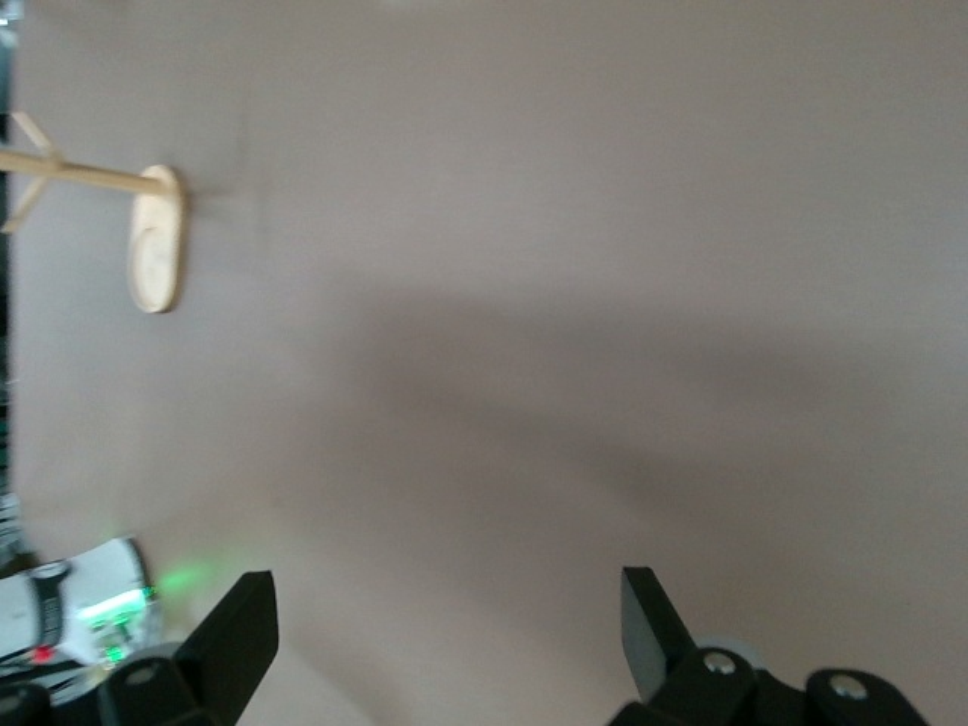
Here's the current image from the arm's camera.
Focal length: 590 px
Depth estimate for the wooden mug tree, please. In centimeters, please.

87.7

